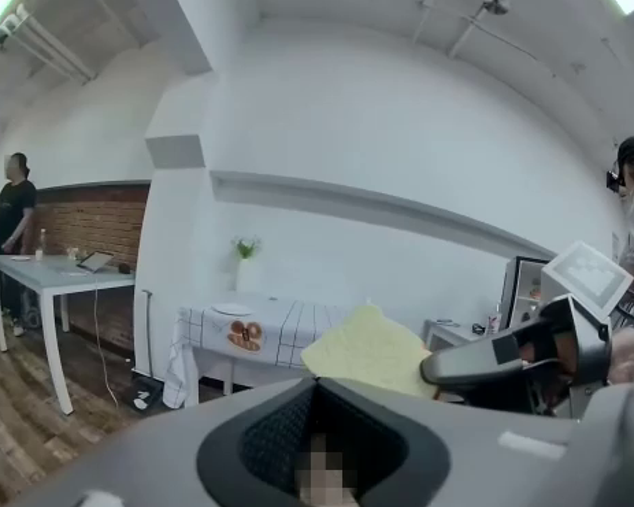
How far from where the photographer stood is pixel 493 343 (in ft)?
0.373

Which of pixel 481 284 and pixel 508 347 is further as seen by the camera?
pixel 481 284

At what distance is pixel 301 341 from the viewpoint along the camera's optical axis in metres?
0.688

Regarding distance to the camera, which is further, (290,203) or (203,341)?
(290,203)

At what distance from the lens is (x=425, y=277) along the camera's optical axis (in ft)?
4.307

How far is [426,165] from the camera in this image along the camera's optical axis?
1.210m

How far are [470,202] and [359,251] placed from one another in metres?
0.836

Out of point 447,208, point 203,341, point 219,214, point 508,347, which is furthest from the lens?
point 219,214

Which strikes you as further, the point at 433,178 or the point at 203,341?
the point at 433,178

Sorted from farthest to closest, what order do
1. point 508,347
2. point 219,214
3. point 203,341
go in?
point 219,214 → point 203,341 → point 508,347

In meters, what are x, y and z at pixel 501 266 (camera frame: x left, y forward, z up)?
(-1.488, 1.331, -0.062)

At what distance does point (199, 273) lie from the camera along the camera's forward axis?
4.005 ft

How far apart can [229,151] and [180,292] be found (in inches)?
35.88

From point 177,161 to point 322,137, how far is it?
0.917 meters

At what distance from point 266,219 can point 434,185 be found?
1.102m

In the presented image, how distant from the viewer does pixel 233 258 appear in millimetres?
1304

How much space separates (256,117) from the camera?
122.4cm

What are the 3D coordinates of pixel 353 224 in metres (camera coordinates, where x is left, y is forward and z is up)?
(-0.239, 1.337, 0.195)

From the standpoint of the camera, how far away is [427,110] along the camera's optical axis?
4.108 ft

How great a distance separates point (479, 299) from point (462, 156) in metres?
1.056

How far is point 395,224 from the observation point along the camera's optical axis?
4.404ft

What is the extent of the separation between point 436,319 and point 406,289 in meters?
0.332

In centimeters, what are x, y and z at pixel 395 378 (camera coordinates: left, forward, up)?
(-6.8, 15.2, -10.8)
